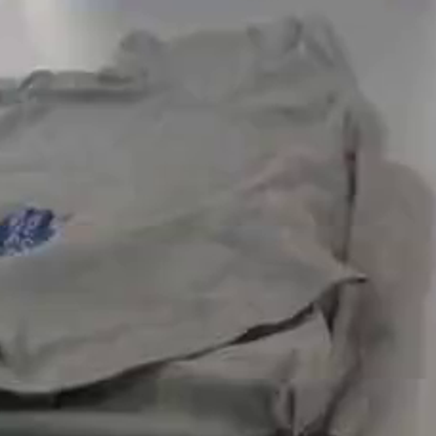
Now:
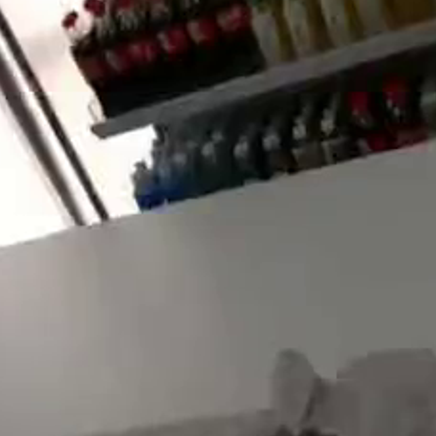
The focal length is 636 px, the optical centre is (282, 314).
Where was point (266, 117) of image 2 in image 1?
out of view
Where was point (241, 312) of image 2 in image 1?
[167, 98]
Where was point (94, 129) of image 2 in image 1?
out of view
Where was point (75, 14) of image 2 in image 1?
out of view
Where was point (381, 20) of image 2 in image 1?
out of view
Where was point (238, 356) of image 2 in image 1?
[158, 133]
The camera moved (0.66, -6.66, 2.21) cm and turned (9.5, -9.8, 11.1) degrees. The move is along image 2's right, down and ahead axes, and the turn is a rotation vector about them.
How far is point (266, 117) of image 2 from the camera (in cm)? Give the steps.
Same point in image 1: out of view, so can't triangulate
Estimated depth ≈ 157.6 cm
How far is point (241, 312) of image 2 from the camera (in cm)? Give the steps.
Same point in image 1: (167, 98)
Lens distortion: small
Corrected for the turn = (167, 98) rotated by (-9.5, 9.8, -11.1) degrees = (252, 227)
Disparity in y = 227 - 312 = -85 px
Pixels from centre = 227 - 314 = -87 px
Depth = (focal length * move down - pixels from centre * move ahead) / disparity = (636 * (-6.66) - (-87) * 2.21) / (-85) = (-4235.76 - (-192.27)) / (-85) = -4043.49 / (-85) = 47.6 cm
